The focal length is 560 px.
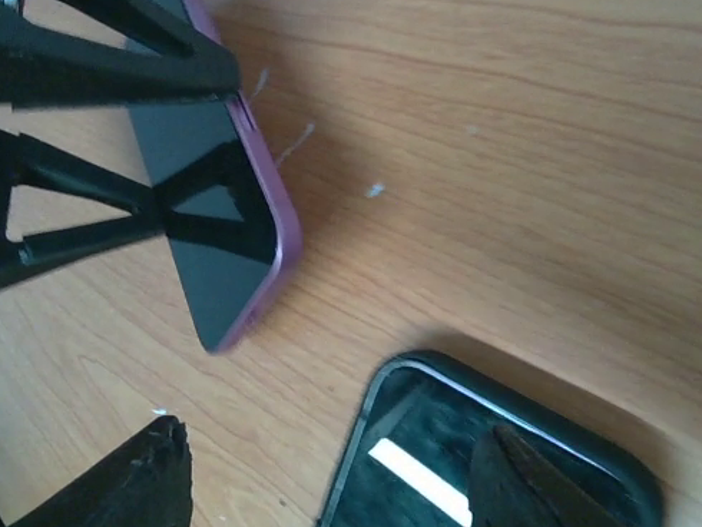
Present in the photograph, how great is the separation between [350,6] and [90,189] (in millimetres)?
115

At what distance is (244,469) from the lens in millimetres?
199

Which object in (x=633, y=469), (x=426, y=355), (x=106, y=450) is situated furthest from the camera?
(x=106, y=450)

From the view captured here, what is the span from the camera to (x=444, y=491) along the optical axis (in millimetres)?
141

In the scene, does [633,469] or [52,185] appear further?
[52,185]

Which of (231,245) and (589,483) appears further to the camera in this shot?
(231,245)

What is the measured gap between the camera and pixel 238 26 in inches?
8.30

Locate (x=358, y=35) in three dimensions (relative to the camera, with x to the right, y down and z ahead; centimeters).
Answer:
(0.2, -7.3, 17.8)

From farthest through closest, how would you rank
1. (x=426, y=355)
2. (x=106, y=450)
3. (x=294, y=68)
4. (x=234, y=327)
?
(x=106, y=450) > (x=294, y=68) > (x=234, y=327) > (x=426, y=355)

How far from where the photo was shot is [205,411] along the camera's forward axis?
212 mm

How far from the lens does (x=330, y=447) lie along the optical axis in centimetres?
17.7

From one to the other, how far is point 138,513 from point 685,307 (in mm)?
115

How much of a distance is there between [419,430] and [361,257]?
2.15 inches

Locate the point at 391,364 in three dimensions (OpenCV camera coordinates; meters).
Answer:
(0.011, 0.027, 0.152)

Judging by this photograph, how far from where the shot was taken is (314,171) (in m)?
0.19

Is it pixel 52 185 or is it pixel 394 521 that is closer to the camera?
pixel 394 521

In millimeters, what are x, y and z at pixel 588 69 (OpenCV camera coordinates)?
(58, -47, 137)

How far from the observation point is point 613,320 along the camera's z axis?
5.19 inches

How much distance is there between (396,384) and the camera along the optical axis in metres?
0.15

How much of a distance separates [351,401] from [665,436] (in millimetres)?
84

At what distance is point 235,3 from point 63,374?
0.644ft

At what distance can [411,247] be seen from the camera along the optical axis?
0.536ft

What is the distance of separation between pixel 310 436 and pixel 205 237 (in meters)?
0.07
